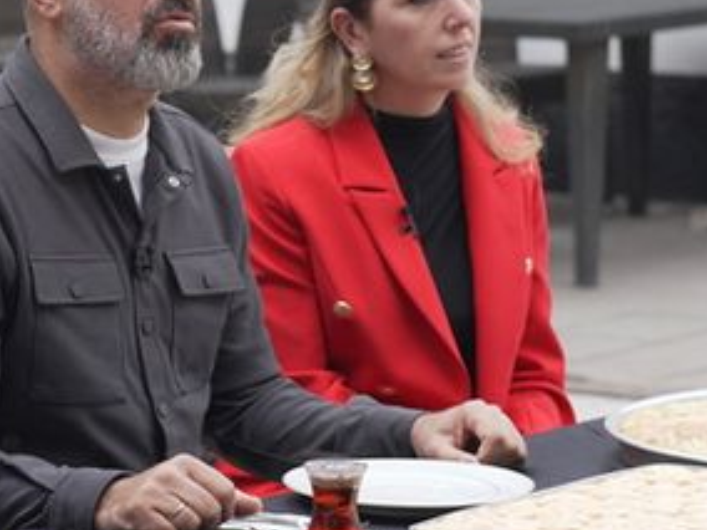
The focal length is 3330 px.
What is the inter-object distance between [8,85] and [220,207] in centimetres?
34

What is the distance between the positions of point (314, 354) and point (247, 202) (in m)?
0.24

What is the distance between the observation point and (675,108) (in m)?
11.9

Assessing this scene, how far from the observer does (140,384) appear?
4.07 metres

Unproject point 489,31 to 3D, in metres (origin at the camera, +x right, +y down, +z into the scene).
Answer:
(0.41, -0.71, 10.13)

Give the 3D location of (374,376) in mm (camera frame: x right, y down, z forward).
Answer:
(30, 158, 4698)

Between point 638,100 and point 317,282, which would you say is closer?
point 317,282

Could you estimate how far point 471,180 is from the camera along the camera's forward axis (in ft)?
15.7

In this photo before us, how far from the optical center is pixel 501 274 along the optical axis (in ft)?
15.7

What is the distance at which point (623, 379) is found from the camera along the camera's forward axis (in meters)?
8.47

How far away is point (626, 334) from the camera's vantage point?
363 inches

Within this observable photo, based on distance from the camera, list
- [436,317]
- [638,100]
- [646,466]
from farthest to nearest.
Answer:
[638,100] > [436,317] > [646,466]

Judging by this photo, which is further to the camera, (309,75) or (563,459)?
(309,75)

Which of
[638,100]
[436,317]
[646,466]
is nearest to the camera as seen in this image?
[646,466]

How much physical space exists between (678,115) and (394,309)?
289 inches

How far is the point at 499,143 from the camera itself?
15.9ft

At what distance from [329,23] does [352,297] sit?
395 mm

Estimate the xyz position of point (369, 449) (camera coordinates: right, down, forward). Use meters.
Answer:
(0.02, 0.23, 4.19)

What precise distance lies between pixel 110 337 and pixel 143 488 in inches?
23.7

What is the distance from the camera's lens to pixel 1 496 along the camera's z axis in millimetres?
3804

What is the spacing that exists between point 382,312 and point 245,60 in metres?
6.97

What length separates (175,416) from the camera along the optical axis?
4097mm

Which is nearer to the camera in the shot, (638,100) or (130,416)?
(130,416)
